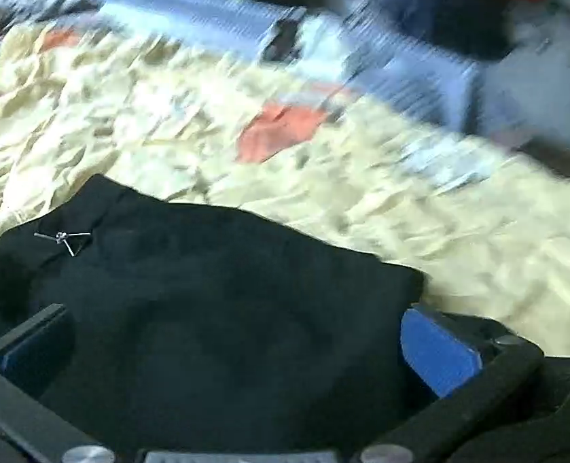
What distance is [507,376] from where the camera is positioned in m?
0.079

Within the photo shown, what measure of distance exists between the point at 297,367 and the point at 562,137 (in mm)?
1643

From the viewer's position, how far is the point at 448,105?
83.7cm

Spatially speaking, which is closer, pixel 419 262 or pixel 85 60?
pixel 419 262

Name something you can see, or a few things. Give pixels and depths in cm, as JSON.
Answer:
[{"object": "pants", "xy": [176, 286], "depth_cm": 28.6}]

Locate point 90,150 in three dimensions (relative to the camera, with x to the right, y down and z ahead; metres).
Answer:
(-0.188, -0.077, 0.461)

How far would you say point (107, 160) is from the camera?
437 millimetres

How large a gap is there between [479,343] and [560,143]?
1.744 m

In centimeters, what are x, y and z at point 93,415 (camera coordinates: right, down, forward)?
(-9.0, 9.0, 21.9)

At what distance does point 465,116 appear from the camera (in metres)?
0.812

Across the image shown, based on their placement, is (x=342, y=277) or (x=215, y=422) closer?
(x=215, y=422)

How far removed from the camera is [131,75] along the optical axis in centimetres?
64.2

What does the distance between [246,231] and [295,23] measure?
658mm

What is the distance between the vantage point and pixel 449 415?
0.069 m

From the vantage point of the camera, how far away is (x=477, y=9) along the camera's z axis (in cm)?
150.9

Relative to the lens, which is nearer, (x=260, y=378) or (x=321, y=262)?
(x=260, y=378)

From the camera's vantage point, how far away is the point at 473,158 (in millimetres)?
523

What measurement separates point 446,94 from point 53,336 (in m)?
0.858
